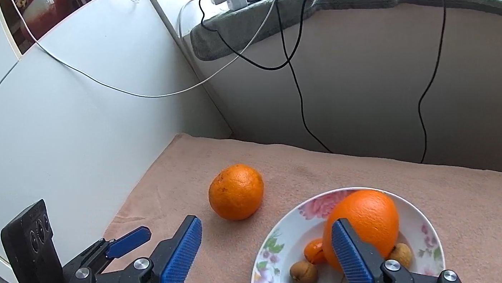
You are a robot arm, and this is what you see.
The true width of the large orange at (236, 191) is sixty-four millimetres.
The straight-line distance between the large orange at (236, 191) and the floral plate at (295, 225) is seventy-six millimetres.
